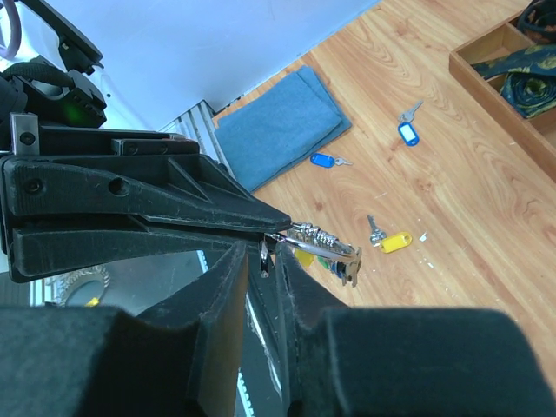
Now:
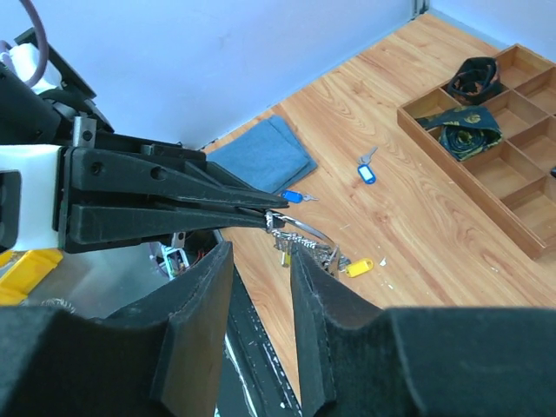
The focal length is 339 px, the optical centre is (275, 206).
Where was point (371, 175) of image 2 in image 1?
[413, 136]
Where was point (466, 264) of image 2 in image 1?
[523, 243]
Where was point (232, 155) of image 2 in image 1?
[258, 114]
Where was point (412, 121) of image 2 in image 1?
[467, 68]
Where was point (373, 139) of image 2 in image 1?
[418, 91]
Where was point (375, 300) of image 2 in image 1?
[411, 279]
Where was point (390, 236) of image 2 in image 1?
[433, 207]
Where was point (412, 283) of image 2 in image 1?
[456, 262]
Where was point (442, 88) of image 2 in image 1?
[511, 22]
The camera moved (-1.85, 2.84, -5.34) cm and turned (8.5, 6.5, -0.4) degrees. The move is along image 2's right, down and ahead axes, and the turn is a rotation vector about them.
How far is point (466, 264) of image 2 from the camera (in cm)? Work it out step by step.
Match in image 1: (523, 243)
Lens distortion: small
Corrected for the turn = (523, 243) rotated by (-8.5, -6.5, 0.4) degrees = (473, 292)
Parallax in y = 292 - 264 = 28 px
Pixels from centre = 292 - 206 = 86 px
Depth = (focal length * move down - pixels from centre * move ahead) / parallax = (339 * 2.84 - 86 * (-5.34)) / 28 = (962.76 - (-459.24)) / 28 = 1422 / 28 = 50.8 cm
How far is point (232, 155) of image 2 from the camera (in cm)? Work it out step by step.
Match in image 1: (258, 114)
Lens distortion: small
Corrected for the turn = (258, 114) rotated by (-8.5, -6.5, 0.4) degrees = (220, 165)
Parallax in x = 220 - 232 = -12 px
Pixels from centre = 220 - 275 = -55 px
Depth = (focal length * move right - pixels from centre * move ahead) / parallax = (339 * (-1.85) - (-55) * (-5.34)) / (-12) = (-627.15 - 293.7) / (-12) = -920.85 / (-12) = 76.7 cm
